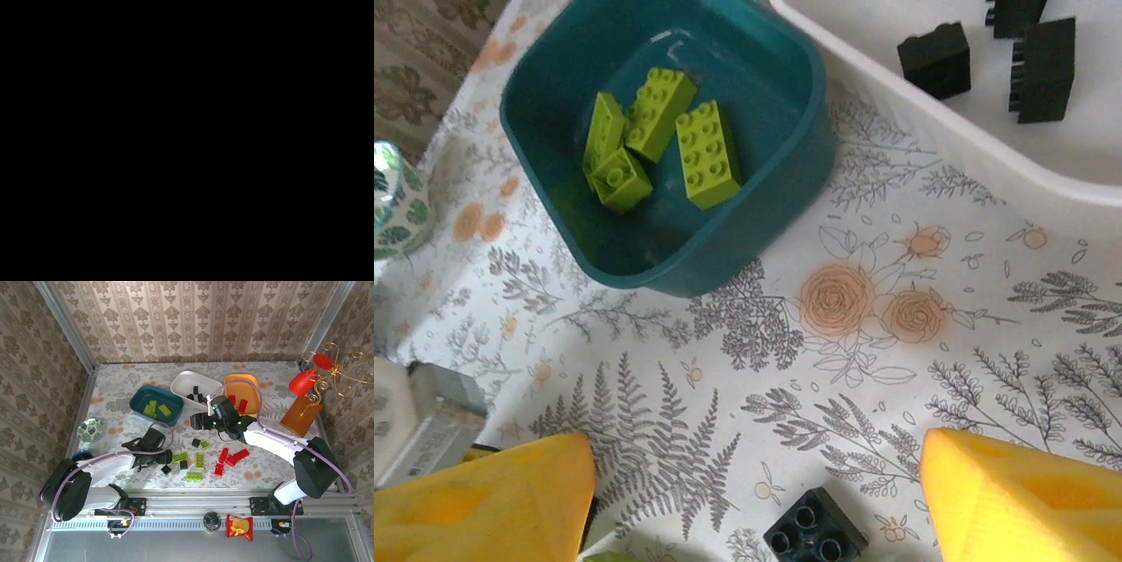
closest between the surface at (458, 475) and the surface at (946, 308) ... surface at (458, 475)
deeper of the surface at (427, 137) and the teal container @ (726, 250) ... surface at (427, 137)
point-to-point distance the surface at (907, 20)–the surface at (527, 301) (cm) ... 33
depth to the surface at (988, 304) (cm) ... 21
